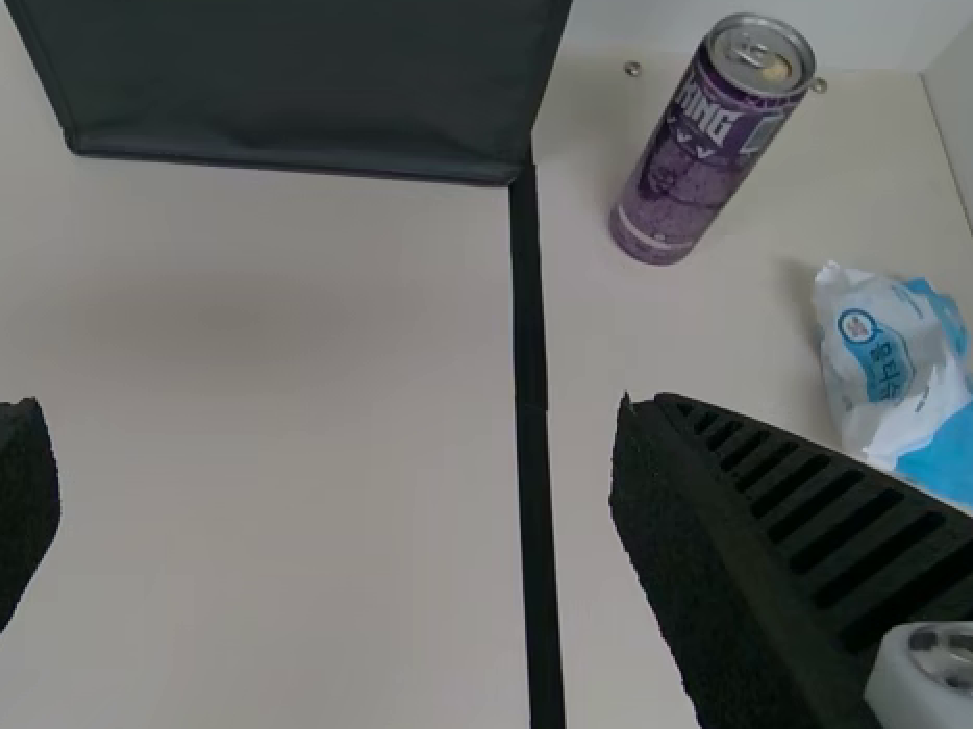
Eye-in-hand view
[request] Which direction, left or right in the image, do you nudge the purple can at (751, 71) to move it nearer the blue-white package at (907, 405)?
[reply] Right.
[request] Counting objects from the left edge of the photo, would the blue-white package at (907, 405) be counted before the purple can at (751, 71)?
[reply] No.
